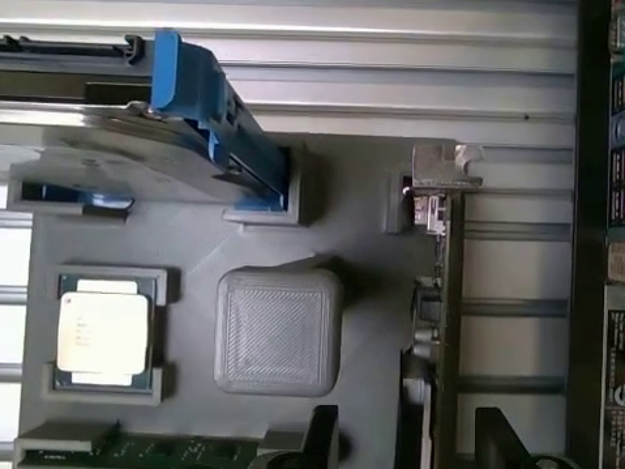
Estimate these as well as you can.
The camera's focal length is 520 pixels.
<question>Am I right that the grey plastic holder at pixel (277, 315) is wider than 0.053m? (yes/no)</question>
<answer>No.</answer>
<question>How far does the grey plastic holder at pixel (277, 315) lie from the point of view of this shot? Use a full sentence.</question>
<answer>The distance from the camera to the grey plastic holder at pixel (277, 315) is 116mm.</answer>
